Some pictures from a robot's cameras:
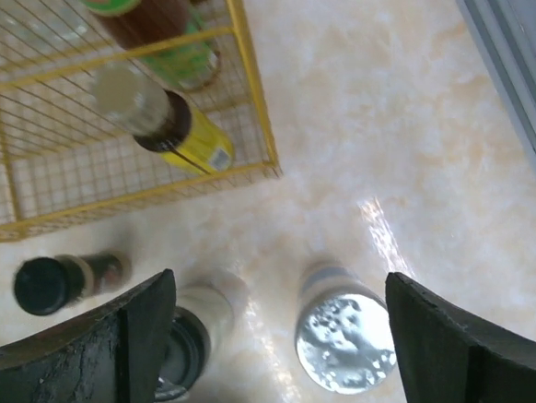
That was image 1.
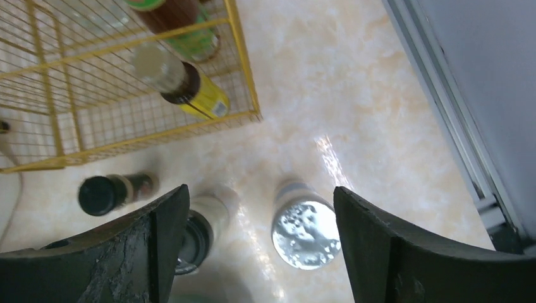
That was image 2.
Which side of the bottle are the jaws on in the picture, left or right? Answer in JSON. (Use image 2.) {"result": "right"}
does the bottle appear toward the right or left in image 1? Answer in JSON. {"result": "left"}
